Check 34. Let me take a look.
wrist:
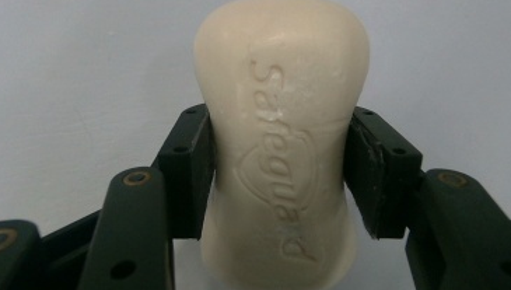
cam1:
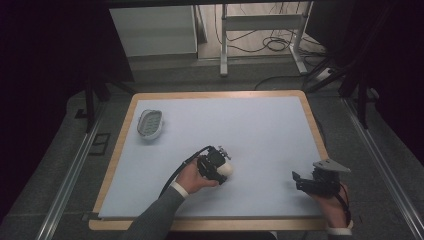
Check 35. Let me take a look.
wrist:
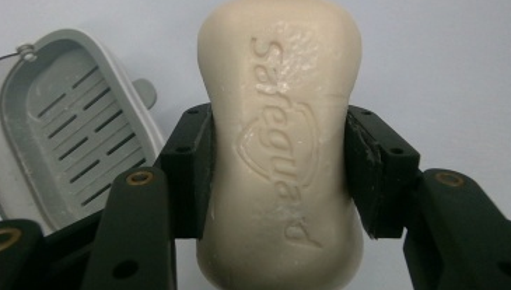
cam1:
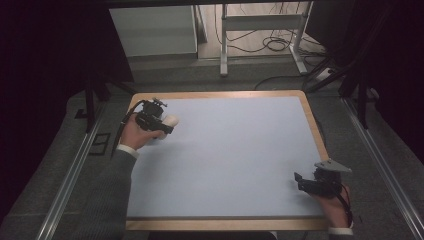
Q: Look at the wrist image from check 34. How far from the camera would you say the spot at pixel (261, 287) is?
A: Depth: 9 centimeters.
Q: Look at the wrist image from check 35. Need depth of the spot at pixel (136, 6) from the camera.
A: It's 23 centimeters away.
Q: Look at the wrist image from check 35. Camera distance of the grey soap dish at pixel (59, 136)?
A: I'd say 19 centimeters.
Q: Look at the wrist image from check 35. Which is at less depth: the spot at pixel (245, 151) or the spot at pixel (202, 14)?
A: The spot at pixel (245, 151), I think.
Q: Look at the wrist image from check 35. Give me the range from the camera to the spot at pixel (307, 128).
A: I'd estimate 9 centimeters.
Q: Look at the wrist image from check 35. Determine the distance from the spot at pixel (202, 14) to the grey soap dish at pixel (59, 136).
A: About 13 centimeters, straight-line.
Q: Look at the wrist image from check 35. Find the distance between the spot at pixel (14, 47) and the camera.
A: The camera is 22 centimeters from the spot at pixel (14, 47).
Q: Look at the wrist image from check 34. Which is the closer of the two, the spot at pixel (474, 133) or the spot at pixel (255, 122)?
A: The spot at pixel (255, 122), I think.
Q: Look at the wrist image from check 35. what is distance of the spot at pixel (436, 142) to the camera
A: The depth is 21 centimeters.
